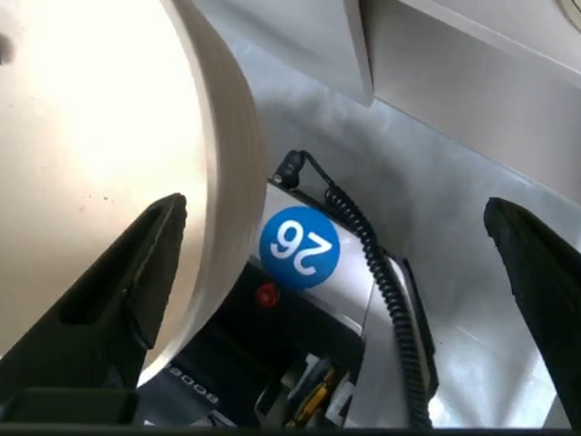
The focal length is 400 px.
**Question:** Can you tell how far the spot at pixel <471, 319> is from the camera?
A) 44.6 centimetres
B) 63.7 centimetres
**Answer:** B

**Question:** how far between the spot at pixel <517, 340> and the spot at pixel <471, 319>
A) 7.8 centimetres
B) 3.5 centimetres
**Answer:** A

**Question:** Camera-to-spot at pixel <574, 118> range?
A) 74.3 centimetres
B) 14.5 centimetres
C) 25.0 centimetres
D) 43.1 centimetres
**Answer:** D

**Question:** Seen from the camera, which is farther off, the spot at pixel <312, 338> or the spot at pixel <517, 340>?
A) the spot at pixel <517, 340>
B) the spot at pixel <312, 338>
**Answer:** A

